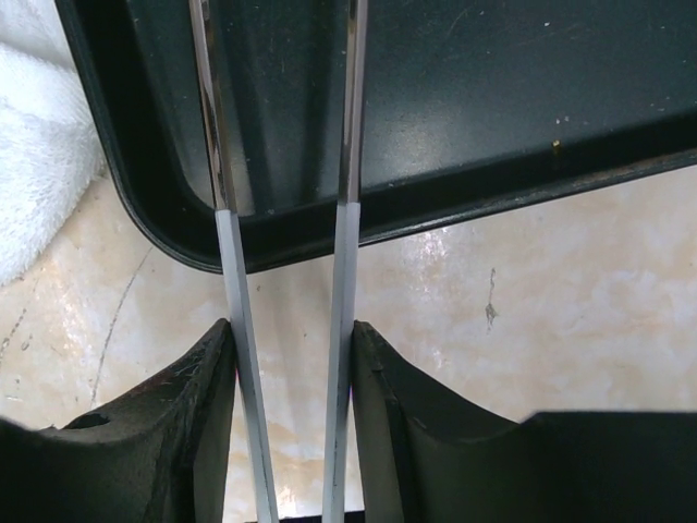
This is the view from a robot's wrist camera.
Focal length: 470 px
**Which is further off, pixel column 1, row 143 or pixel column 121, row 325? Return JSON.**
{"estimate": "pixel column 121, row 325"}

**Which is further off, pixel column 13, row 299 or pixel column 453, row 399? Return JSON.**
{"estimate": "pixel column 13, row 299"}

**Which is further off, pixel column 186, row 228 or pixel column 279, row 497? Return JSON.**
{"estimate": "pixel column 279, row 497"}

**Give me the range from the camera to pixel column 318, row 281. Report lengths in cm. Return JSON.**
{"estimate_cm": 18.5}

